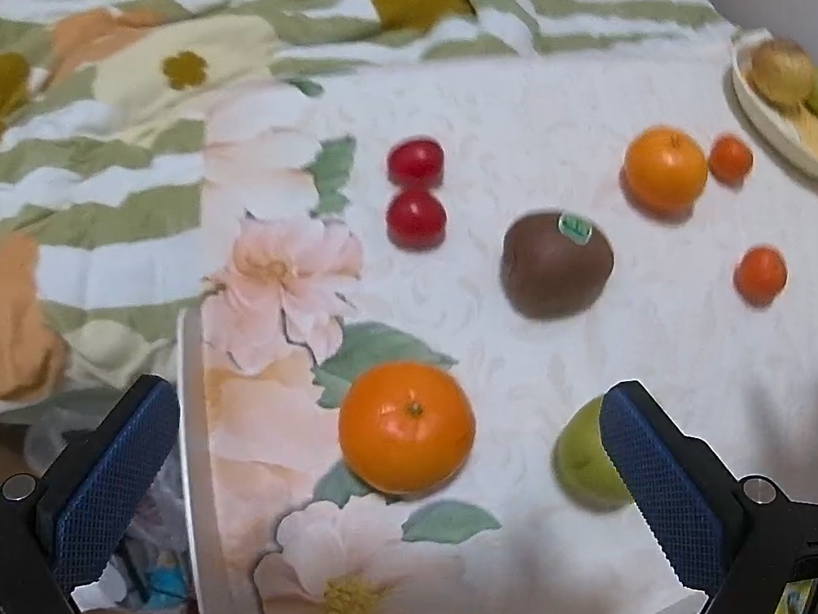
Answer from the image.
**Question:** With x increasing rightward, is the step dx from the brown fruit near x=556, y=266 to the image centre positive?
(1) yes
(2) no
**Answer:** (2)

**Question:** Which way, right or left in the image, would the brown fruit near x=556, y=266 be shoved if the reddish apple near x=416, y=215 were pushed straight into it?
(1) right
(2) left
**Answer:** (1)

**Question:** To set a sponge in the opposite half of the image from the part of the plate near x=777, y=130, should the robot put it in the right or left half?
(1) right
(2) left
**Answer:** (2)

